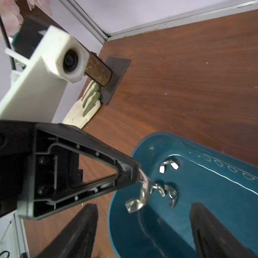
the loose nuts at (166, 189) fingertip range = 15 centimeters
